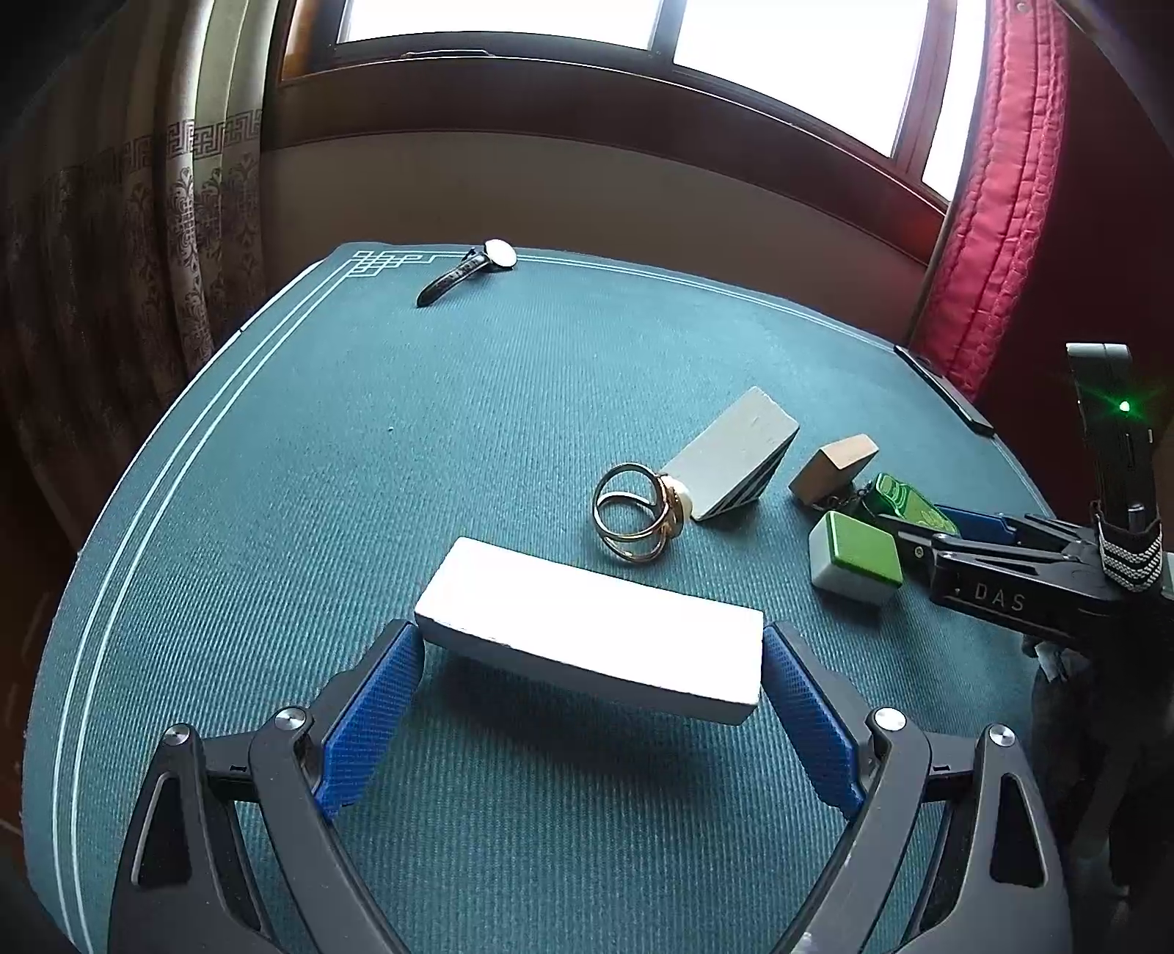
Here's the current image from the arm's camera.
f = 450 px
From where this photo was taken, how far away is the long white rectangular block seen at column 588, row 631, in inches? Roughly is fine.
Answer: It's about 4 inches away.
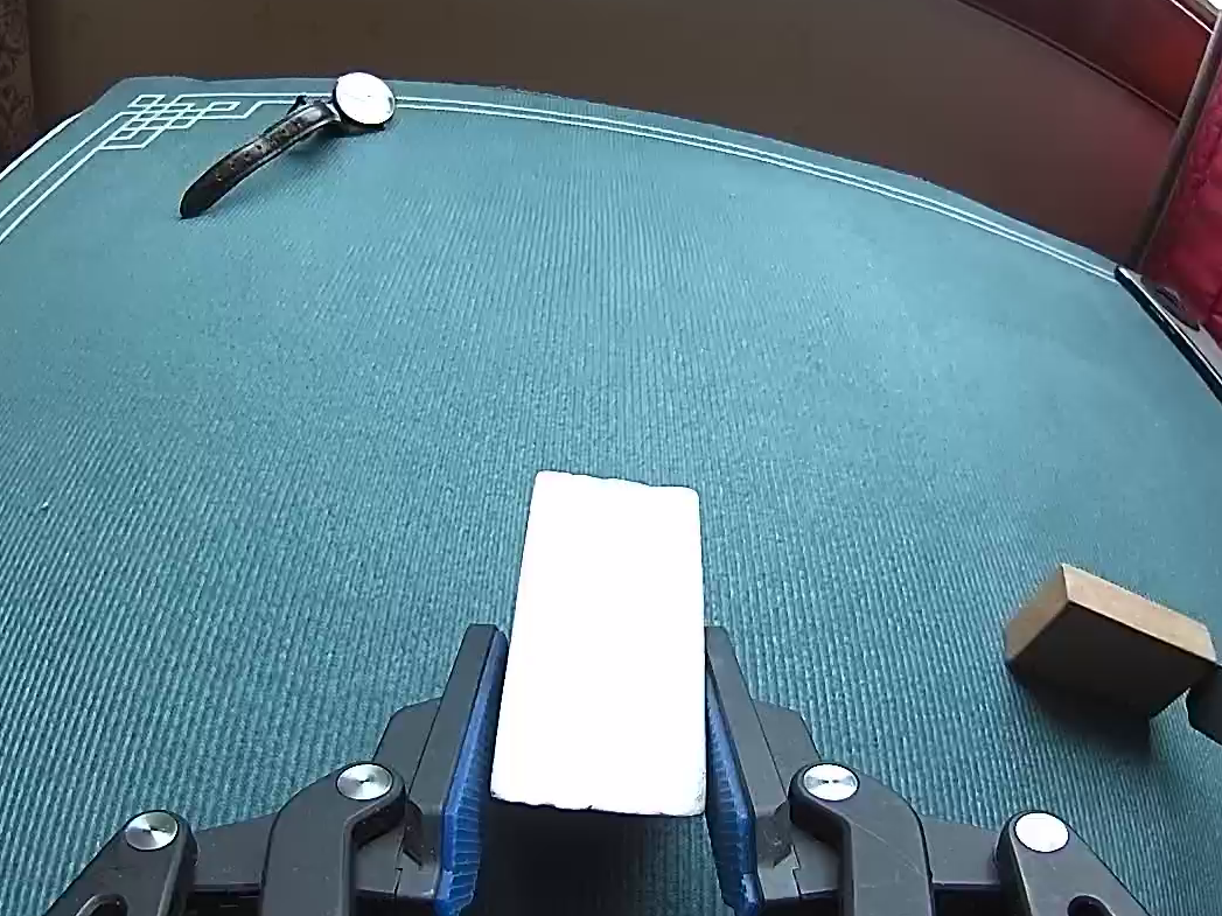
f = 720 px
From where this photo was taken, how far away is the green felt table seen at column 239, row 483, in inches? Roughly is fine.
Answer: It's about 6 inches away.
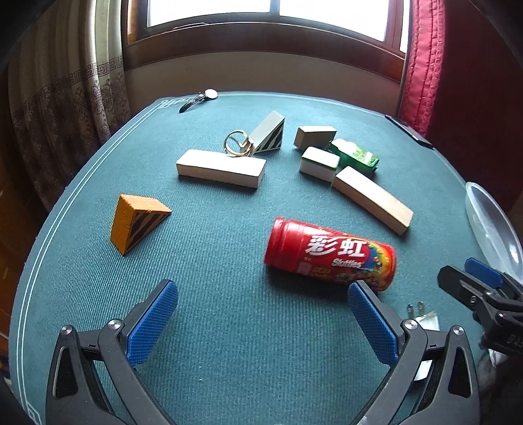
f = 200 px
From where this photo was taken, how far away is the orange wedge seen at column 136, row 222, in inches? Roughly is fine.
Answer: It's about 5 inches away.
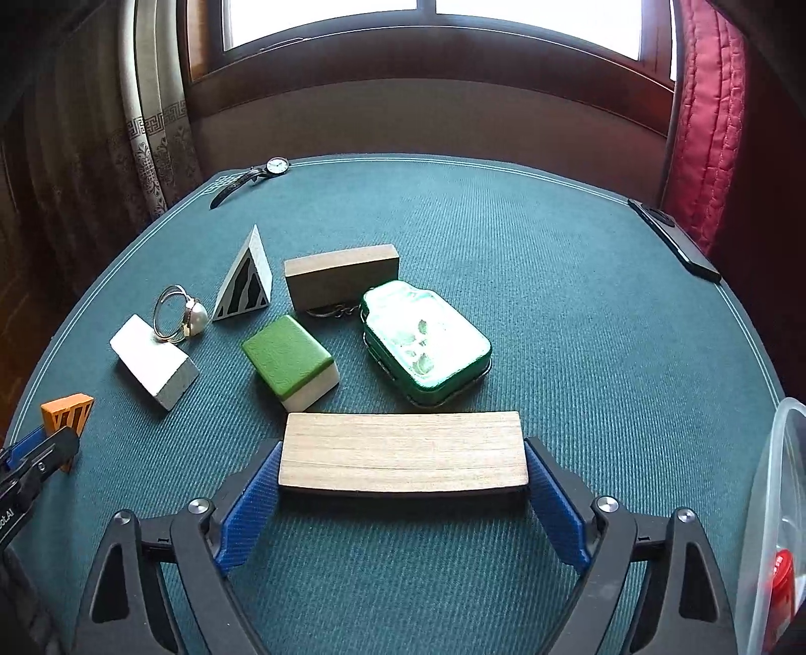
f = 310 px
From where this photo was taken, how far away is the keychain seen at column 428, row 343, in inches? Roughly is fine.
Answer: It's about 5 inches away.
